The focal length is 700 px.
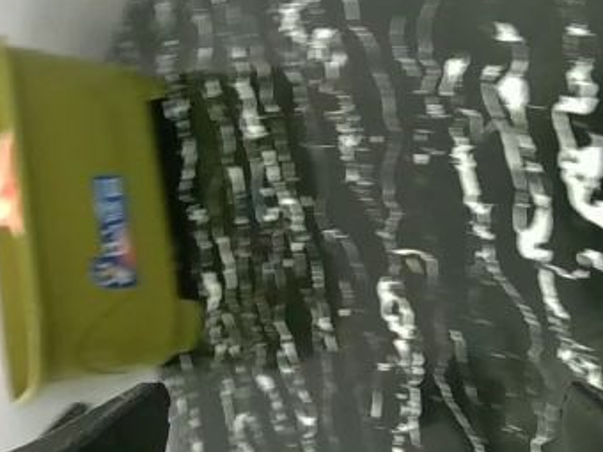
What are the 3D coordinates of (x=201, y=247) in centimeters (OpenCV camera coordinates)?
(-10.4, 2.4, 74.6)

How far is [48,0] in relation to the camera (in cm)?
90.8

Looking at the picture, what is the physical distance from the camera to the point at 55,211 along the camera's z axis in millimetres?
706

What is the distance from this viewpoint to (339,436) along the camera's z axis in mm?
510

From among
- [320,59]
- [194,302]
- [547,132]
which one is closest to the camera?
[547,132]

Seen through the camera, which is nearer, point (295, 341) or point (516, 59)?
point (516, 59)

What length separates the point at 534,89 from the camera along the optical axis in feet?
1.110

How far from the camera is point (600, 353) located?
0.304 metres

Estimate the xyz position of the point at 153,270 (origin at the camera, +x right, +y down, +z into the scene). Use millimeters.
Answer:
(-154, 48, 746)

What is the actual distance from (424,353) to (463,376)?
0.037 meters

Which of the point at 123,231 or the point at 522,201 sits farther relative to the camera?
the point at 123,231

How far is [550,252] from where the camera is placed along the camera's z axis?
33.0 cm

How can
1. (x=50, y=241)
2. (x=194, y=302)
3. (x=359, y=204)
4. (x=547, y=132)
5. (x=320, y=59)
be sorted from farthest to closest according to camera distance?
(x=194, y=302) → (x=50, y=241) → (x=320, y=59) → (x=359, y=204) → (x=547, y=132)

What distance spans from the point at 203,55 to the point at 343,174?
11.30 inches

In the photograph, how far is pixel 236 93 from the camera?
0.650 m

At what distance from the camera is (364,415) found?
481 mm

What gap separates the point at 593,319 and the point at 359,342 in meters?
0.204

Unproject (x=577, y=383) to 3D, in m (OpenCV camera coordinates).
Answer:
(0.059, 0.033, 0.140)

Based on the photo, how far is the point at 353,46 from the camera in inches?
18.92

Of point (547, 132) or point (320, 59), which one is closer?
point (547, 132)

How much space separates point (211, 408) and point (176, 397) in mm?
117

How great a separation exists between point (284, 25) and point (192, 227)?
274 mm

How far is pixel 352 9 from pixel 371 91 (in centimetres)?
6.1
